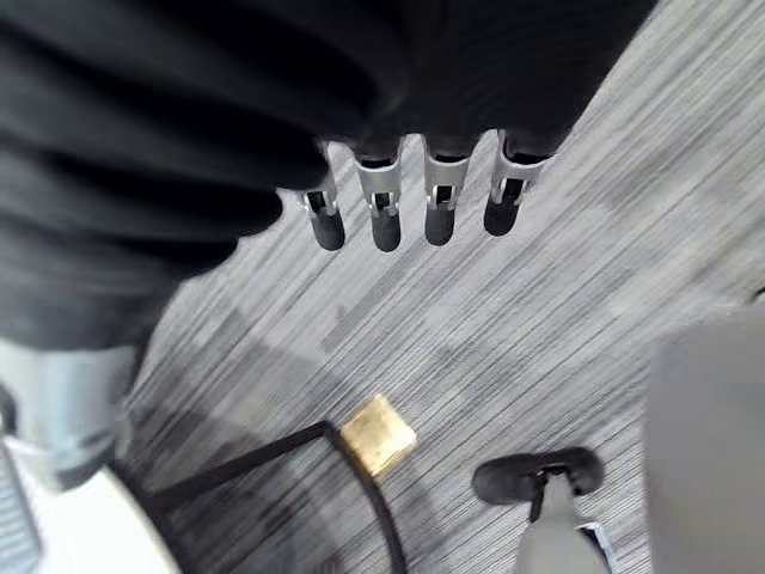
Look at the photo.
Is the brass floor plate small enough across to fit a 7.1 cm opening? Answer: No
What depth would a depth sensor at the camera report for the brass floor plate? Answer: 63.1 cm
